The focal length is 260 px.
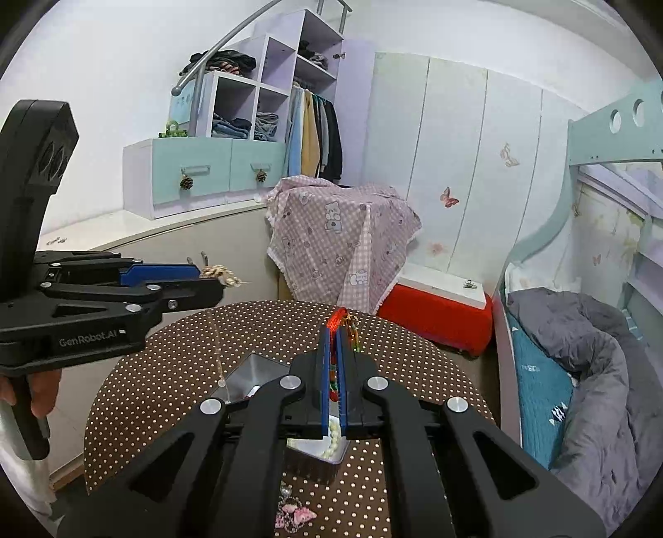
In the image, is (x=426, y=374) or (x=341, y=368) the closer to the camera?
(x=341, y=368)

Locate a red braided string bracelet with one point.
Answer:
[342,316]

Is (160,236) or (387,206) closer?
(160,236)

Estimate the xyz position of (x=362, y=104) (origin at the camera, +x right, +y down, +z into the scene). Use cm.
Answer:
(20.7, -107.8, 141.3)

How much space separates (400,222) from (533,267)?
0.964m

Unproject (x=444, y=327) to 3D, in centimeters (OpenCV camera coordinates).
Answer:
(66.6, 33.6, 136.4)

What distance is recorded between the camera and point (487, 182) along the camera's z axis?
1299 millimetres

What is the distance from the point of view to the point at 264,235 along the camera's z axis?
45.68 inches

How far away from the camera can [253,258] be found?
1.141 metres

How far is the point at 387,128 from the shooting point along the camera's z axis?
57.71 inches

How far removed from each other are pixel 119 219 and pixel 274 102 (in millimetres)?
948

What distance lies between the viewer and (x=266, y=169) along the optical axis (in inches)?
45.31

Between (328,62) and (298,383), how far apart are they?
1.947 metres

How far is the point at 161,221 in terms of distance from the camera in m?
0.733

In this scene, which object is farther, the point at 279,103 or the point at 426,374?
the point at 279,103

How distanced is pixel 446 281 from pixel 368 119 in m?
1.177

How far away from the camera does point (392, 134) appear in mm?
1468

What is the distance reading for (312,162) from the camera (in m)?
1.312
